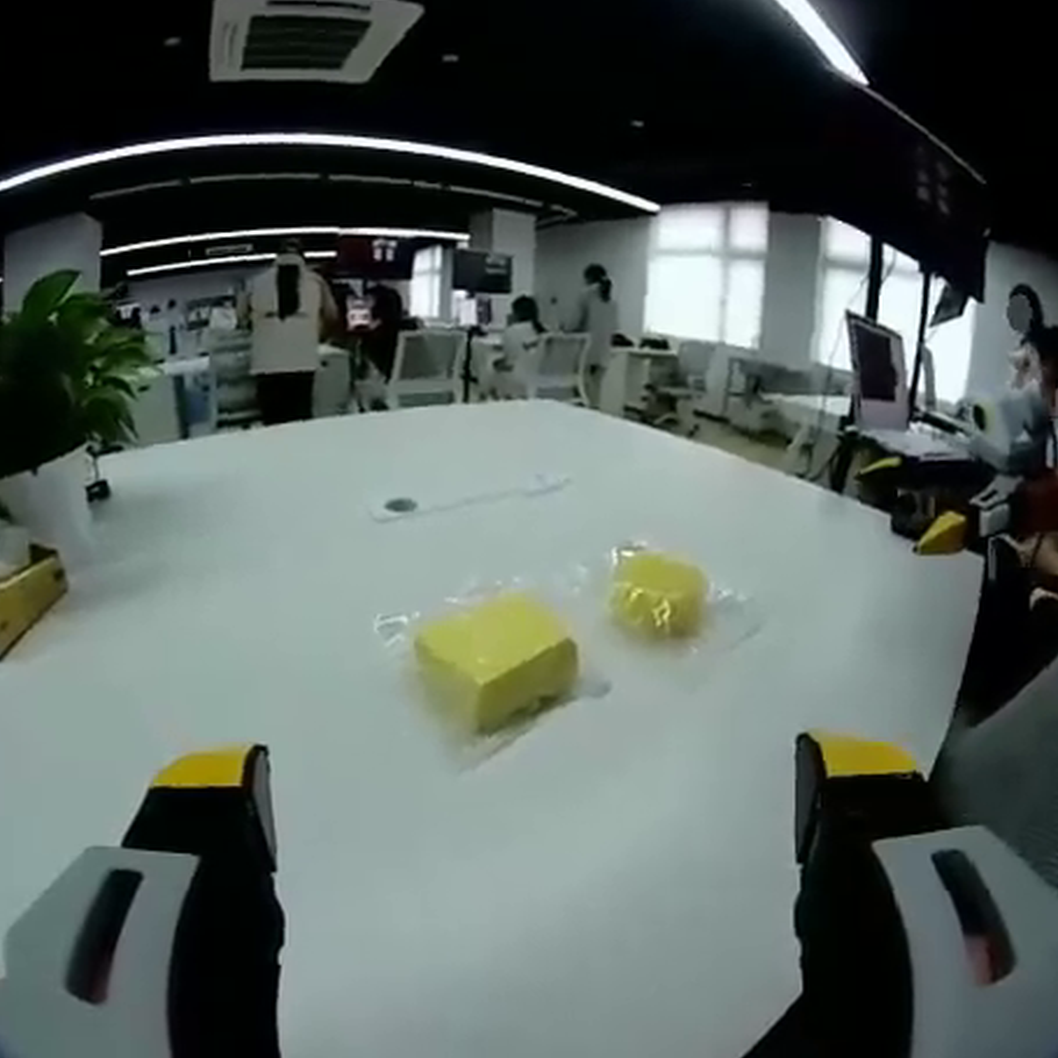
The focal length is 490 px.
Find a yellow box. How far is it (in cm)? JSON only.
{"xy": [496, 659], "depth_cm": 28.6}
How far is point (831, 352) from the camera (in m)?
4.041
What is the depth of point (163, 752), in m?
0.215
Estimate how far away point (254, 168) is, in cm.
342.8
